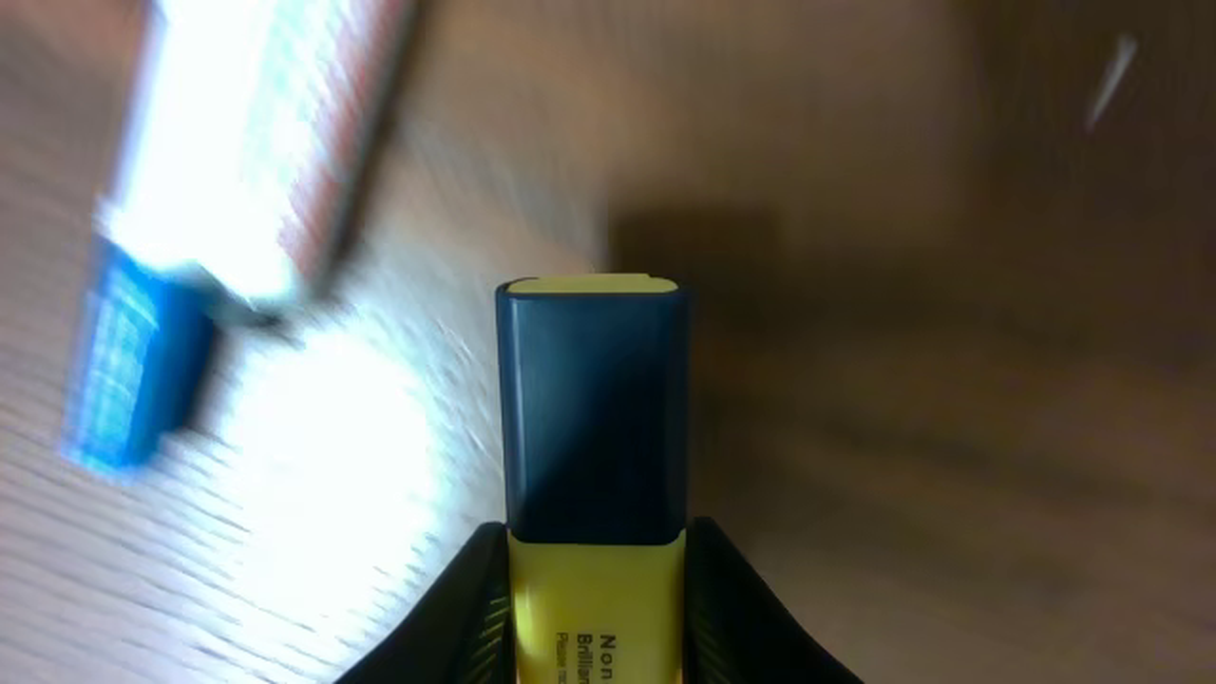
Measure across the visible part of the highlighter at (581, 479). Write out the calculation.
Physical size ≈ 2.2 cm
Opposite edges: (506, 479), (686, 479)
Apparent size = 686 - 506 = 180 px
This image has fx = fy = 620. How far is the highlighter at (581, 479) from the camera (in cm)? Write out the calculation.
Distance = focal length * physical size / apparent size = 620 * 2.2 / 180 = 7.6 cm
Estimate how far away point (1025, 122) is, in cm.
9.6
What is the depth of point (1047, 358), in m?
0.104
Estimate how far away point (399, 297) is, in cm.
10.6
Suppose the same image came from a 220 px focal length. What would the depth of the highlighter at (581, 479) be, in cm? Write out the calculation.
Distance = focal length * physical size / apparent size = 220 * 2.2 / 180 = 2.7 cm
